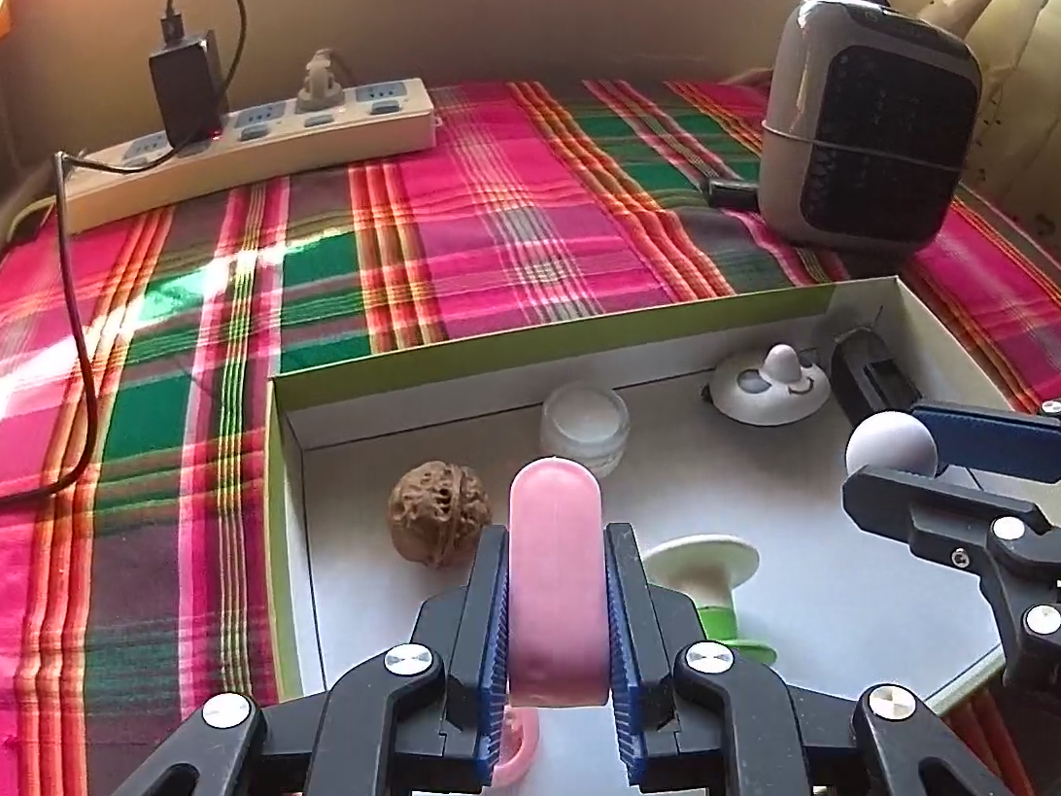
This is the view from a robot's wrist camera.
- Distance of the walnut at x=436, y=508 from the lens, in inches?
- It's about 5.8 inches away.
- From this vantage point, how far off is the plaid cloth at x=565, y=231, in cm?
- Its depth is about 28.0 centimetres.
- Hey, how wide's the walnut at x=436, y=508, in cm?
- About 2.7 centimetres across.
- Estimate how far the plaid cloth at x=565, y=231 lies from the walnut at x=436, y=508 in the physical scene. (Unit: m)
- Estimated: 0.173 metres.
